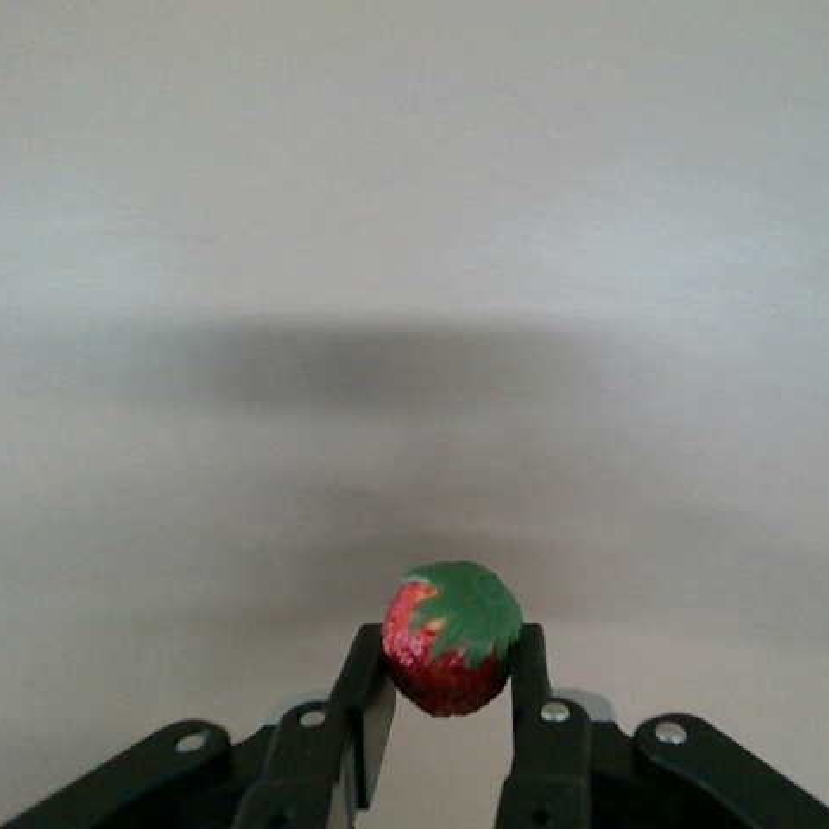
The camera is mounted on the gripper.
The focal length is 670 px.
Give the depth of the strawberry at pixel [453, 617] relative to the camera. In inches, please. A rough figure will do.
5
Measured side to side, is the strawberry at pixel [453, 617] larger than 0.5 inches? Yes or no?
Yes.
